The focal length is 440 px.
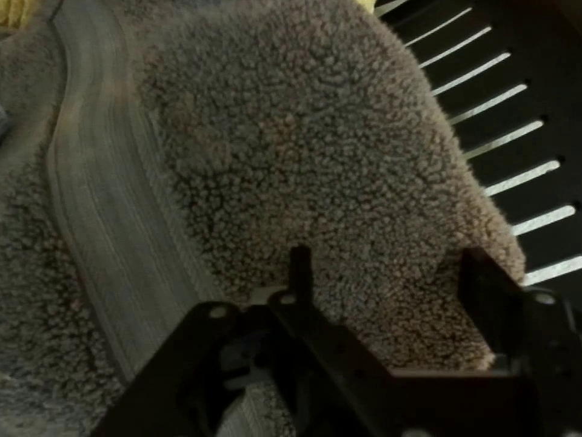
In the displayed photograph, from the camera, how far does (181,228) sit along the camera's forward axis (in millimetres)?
155

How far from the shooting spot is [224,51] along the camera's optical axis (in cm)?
16.2

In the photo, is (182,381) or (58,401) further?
(58,401)

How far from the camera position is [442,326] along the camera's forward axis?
0.158 metres

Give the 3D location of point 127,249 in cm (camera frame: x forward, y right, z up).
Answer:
(15.6, -5.6, -1.1)

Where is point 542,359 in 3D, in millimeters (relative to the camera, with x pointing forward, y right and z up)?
(90, 52, -29)

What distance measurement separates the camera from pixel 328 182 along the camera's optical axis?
156 millimetres

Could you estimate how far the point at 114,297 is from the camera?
157 mm

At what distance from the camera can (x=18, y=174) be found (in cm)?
16.8

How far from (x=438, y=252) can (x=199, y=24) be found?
0.119m

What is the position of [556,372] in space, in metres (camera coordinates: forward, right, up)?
(0.086, 0.053, -0.031)

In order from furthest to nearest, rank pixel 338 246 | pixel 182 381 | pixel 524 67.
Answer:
pixel 524 67 > pixel 338 246 > pixel 182 381

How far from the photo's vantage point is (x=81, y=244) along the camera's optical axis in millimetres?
160

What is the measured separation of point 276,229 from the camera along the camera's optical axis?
156 mm

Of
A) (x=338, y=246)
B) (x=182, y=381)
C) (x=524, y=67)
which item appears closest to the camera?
(x=182, y=381)

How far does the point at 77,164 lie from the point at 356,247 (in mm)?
104

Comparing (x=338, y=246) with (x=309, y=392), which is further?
(x=338, y=246)

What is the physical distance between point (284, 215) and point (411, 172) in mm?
47

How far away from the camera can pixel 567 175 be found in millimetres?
229

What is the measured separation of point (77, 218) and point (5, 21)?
136mm

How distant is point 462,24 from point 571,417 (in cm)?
28.2

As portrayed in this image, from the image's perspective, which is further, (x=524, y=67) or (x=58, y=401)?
(x=524, y=67)

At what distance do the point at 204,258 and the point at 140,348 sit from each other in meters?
0.039
